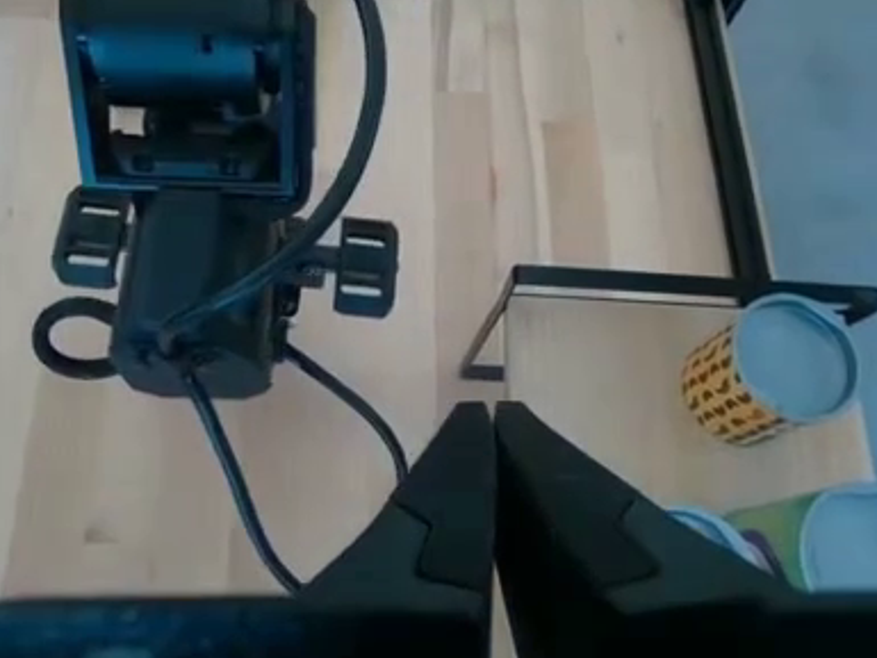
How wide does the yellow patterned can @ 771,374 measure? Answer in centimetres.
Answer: approx. 5.8 cm
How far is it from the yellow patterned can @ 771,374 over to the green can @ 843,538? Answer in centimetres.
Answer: approx. 8.1 cm
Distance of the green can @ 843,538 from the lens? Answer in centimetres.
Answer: approx. 29.4 cm
